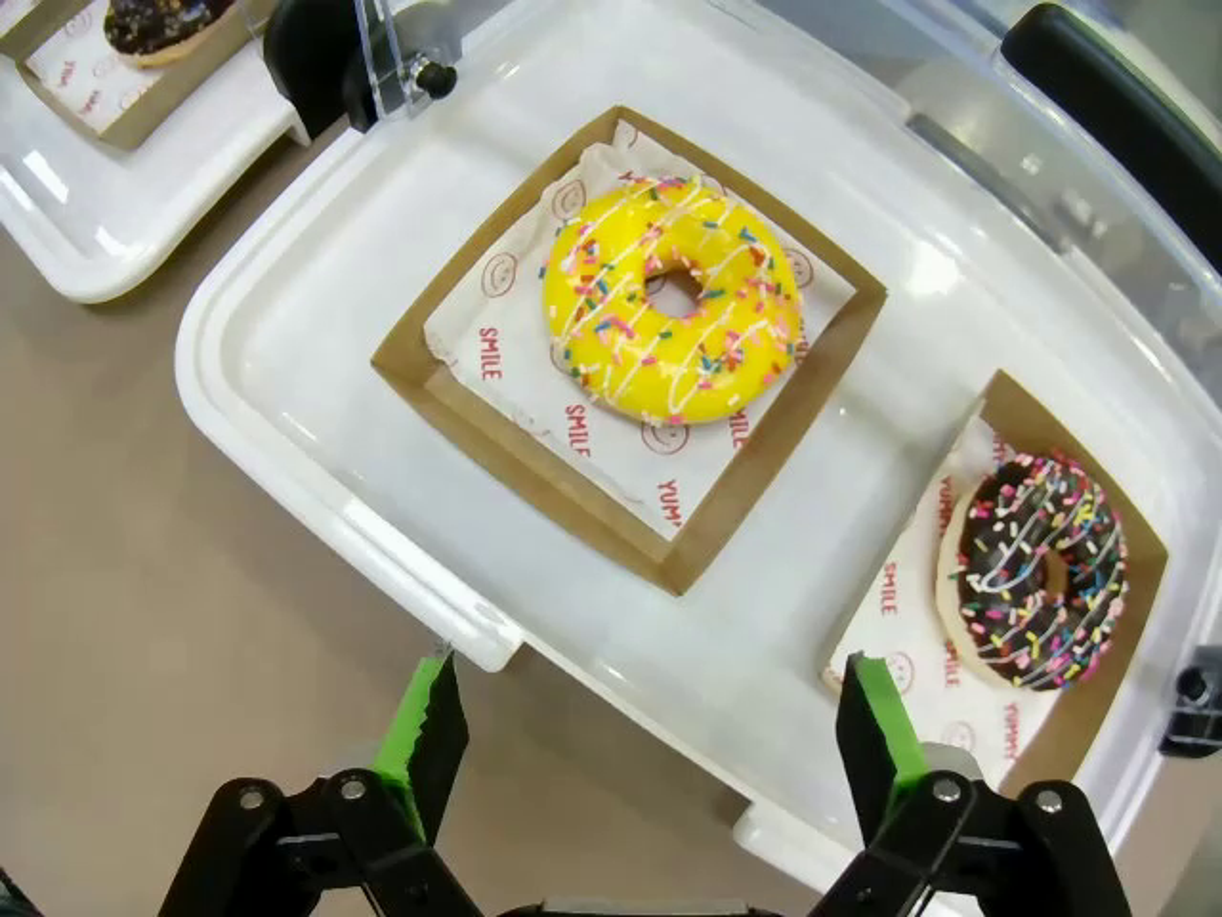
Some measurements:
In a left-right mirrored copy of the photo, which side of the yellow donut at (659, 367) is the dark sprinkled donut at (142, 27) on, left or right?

right

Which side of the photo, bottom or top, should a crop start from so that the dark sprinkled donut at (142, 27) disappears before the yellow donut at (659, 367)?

top

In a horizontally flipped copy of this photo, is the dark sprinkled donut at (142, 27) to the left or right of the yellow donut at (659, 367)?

right

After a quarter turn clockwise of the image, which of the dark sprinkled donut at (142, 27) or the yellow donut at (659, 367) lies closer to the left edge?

the yellow donut

